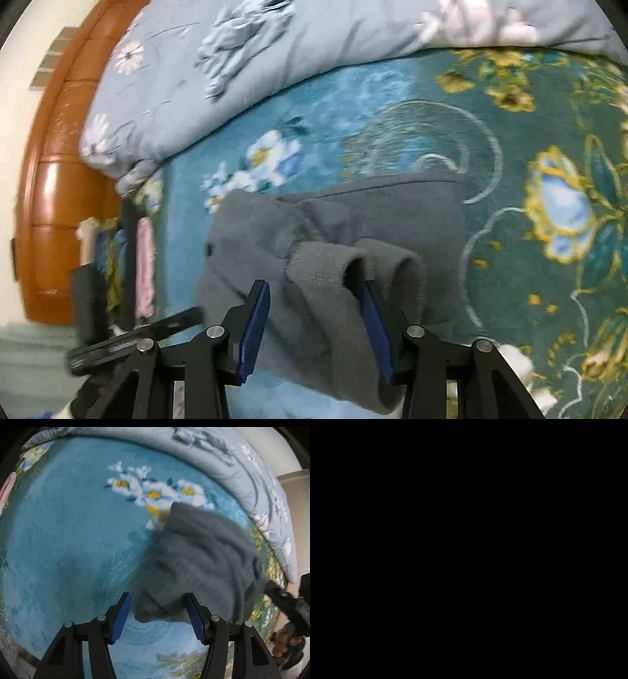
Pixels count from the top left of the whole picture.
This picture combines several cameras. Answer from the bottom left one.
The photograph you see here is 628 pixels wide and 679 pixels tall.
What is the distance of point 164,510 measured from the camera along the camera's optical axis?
19.0cm

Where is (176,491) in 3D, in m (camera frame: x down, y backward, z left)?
(-0.133, -0.195, -0.040)

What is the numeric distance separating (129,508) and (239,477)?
0.303 metres

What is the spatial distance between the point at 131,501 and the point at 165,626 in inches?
8.87

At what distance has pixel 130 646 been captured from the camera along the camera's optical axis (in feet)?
0.589

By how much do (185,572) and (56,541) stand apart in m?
0.202

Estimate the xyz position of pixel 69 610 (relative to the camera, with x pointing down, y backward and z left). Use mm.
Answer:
(82, -152, 147)

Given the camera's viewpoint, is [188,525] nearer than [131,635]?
Yes

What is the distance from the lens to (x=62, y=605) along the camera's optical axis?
14.8 cm

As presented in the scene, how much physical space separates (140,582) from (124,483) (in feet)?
0.569

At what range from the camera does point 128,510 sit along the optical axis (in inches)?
6.88

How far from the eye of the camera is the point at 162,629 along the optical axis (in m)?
0.196

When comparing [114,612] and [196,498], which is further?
[196,498]

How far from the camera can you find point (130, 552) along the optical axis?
17.8cm

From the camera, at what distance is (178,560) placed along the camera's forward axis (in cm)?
13.3

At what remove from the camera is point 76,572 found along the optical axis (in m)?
0.156

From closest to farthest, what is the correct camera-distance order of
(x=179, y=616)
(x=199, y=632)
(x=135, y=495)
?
(x=199, y=632), (x=179, y=616), (x=135, y=495)
